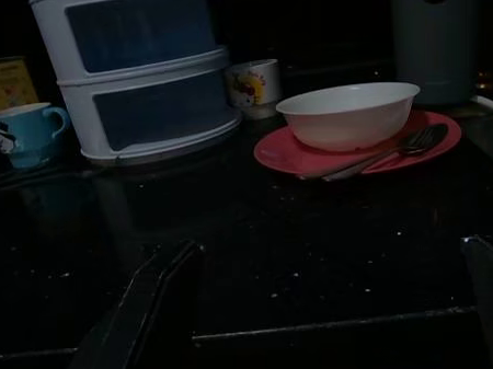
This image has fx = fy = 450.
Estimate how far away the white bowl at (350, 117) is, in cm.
46.1
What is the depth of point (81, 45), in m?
0.523
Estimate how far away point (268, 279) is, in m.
0.274
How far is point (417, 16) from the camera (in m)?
0.582
